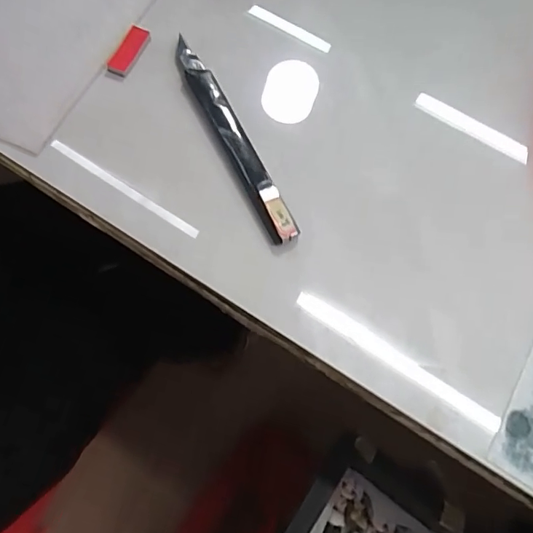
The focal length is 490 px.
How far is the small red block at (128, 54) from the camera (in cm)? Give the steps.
Opposite edges: (143, 28), (113, 74)
Actual size across the line of sight ≈ 3.5 cm
Size in pixels = √((143 − 113)² + (74 − 28)²) = 55 px
Depth = focal length × actual size / size in pixels = 490 × 3.5 / 55 = 31.2 cm
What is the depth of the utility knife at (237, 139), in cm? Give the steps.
Opposite edges: (177, 40), (290, 242)
Actual size across the line of sight ≈ 13.7 cm
Size in pixels = √((290 − 177)² + (242 − 40)²) = 231 px
Depth = focal length × actual size / size in pixels = 490 × 13.7 / 231 = 29.1 cm
